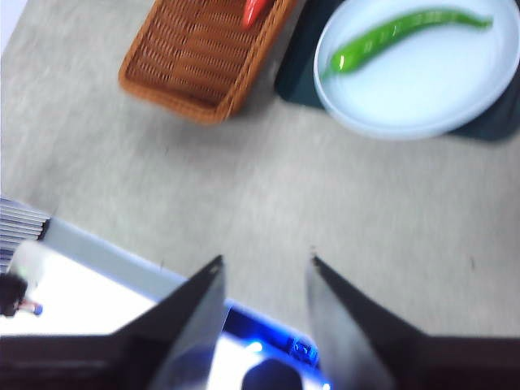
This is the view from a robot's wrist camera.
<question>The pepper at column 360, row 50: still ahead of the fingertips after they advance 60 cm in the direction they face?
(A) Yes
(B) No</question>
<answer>B</answer>
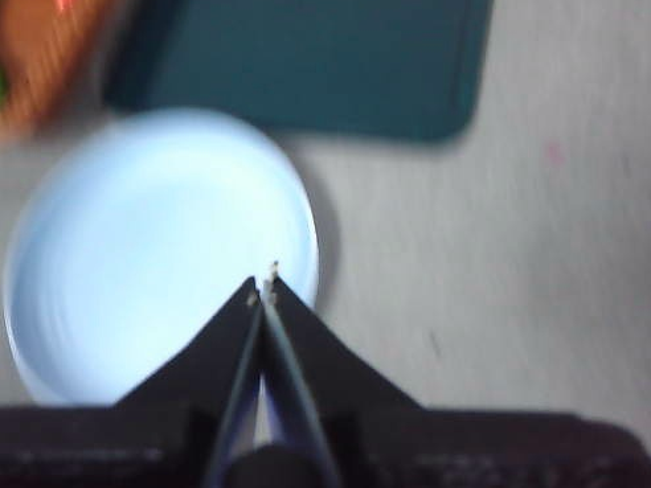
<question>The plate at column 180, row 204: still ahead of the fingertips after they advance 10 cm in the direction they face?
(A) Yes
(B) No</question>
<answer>A</answer>
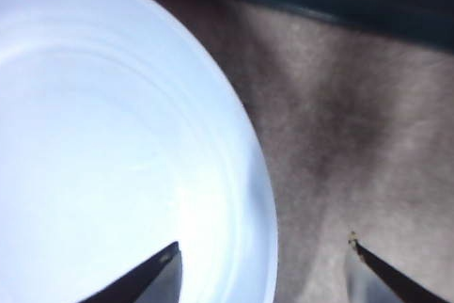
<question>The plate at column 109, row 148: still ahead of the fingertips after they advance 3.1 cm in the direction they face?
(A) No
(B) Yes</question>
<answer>B</answer>
